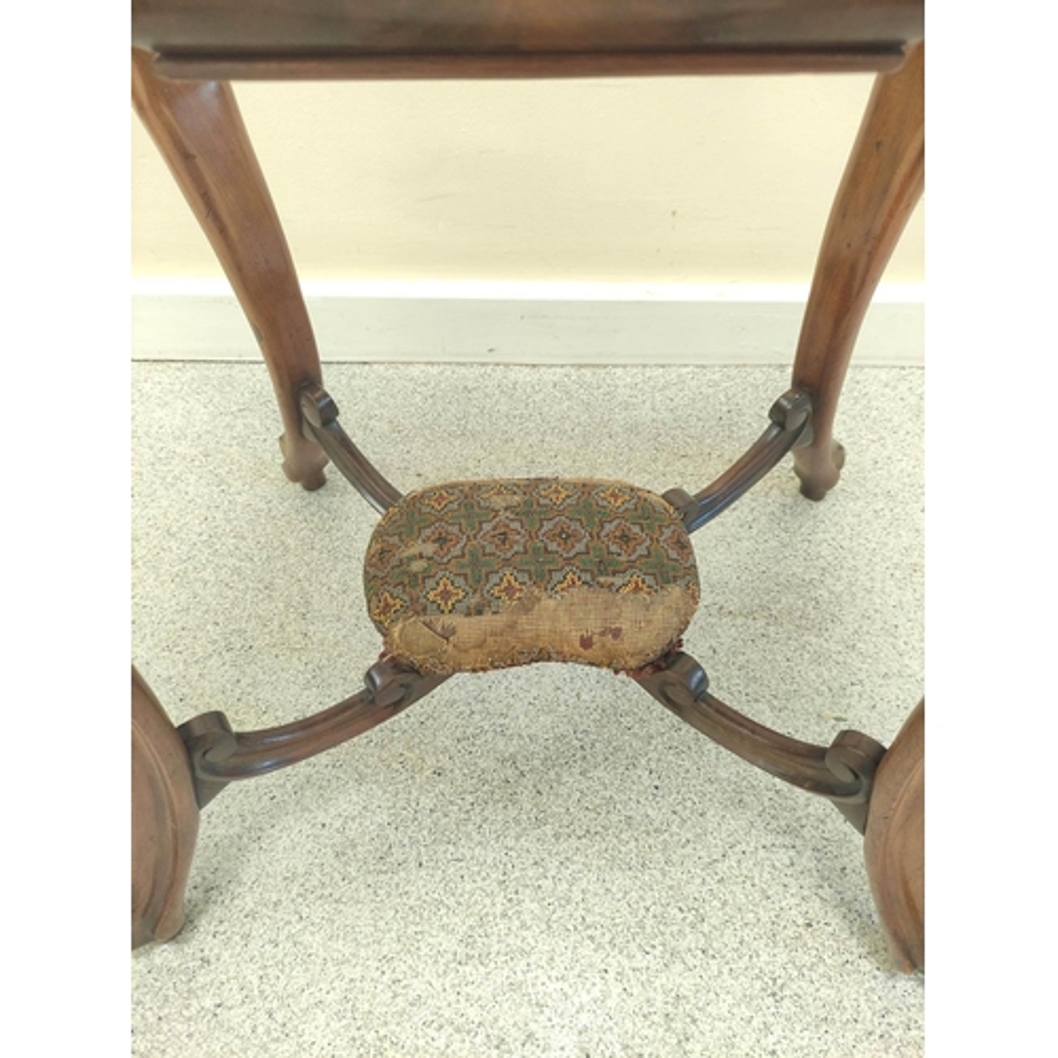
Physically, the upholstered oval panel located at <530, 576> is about 0.27 m in length.
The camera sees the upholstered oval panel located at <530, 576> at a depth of 1.34 m.
